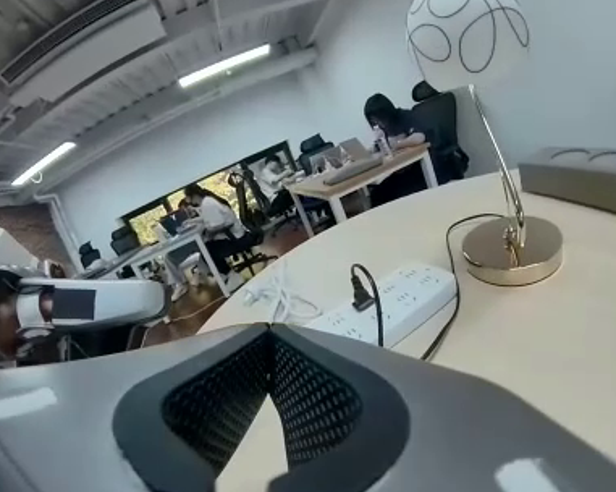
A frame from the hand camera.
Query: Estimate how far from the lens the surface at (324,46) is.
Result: It's 2.82 m away.
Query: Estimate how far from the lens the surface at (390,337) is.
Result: That's 0.27 m.
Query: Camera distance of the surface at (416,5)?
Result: That's 0.16 m.
